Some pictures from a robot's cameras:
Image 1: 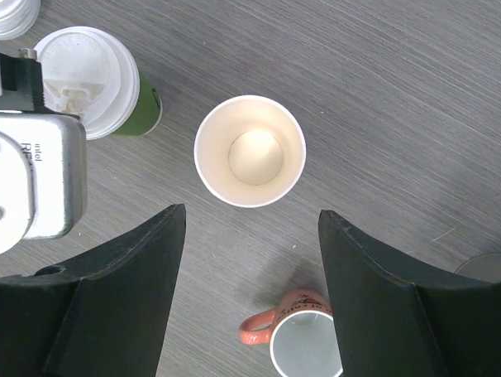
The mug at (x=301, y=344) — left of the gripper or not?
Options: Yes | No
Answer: No
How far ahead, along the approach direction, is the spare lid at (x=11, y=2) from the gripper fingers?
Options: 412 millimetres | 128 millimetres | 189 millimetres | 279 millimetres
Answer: 279 millimetres
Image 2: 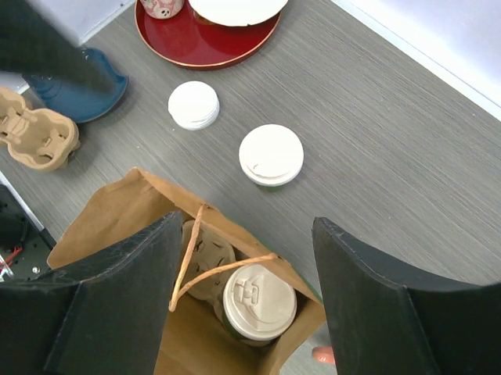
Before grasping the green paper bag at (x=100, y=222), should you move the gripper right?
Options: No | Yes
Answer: No
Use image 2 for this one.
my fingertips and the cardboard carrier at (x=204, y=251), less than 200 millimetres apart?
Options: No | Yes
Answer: No
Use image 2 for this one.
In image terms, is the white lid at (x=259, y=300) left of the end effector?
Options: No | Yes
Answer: No
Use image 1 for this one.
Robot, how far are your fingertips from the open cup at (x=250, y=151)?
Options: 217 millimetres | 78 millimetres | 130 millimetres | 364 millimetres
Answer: 217 millimetres
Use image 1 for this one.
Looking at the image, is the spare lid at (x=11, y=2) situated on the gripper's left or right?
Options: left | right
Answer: left
